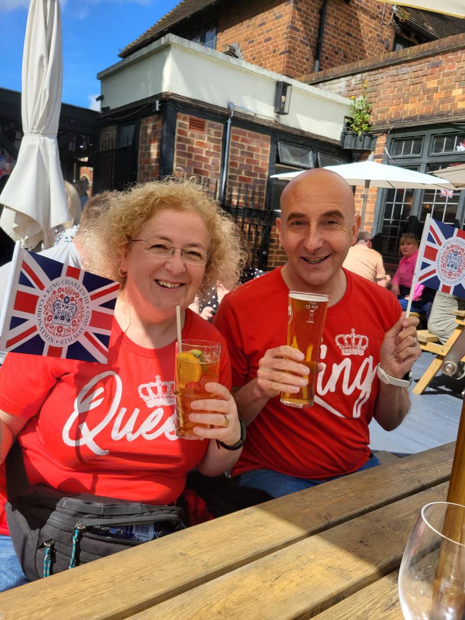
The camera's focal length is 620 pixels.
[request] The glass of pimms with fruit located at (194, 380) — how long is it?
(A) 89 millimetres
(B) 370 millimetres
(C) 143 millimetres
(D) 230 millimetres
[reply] C
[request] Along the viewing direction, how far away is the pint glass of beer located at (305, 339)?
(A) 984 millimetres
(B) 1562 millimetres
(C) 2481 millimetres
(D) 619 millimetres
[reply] A
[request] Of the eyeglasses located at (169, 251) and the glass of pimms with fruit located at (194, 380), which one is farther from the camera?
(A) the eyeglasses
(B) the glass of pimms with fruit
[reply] A
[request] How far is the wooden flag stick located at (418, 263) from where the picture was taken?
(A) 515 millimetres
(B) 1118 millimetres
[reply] B
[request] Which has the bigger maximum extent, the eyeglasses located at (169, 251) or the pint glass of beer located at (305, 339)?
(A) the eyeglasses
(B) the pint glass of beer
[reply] B
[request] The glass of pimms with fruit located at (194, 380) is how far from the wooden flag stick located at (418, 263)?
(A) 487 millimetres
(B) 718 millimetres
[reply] A
